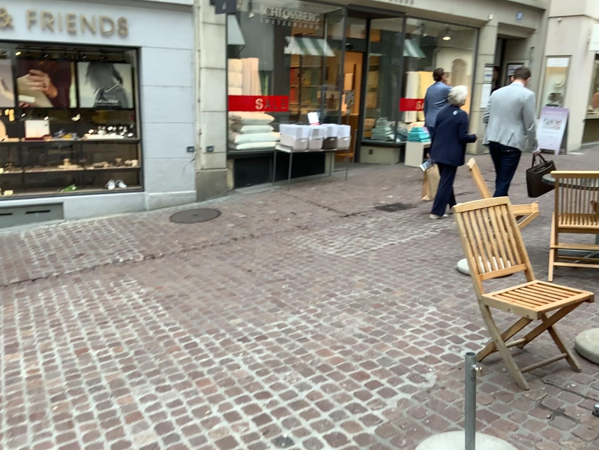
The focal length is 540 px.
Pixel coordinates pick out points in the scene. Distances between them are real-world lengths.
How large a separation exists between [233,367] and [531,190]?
9.39 ft

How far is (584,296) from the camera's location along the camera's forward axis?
2.86 metres

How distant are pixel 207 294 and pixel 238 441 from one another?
2138 millimetres

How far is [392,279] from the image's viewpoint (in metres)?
4.58

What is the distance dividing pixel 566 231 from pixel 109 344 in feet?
11.7

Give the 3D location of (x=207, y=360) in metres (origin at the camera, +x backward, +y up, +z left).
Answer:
(-3.29, -0.83, 0.56)

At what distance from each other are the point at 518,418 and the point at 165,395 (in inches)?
70.1

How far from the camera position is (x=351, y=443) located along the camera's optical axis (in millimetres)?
2397

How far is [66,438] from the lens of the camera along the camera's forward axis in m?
2.56

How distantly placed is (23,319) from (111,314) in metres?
0.69

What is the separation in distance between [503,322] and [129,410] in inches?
93.7

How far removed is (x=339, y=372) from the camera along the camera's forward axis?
3.04 m

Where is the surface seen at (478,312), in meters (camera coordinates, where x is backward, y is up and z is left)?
(-3.80, -0.61, -1.25)

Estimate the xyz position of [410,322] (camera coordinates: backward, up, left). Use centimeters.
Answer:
(-367, -66, -75)

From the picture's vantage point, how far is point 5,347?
12.0 feet

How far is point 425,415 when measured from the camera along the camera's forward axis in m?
2.58

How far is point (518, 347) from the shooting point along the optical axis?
311 cm

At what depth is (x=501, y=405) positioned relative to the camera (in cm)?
261
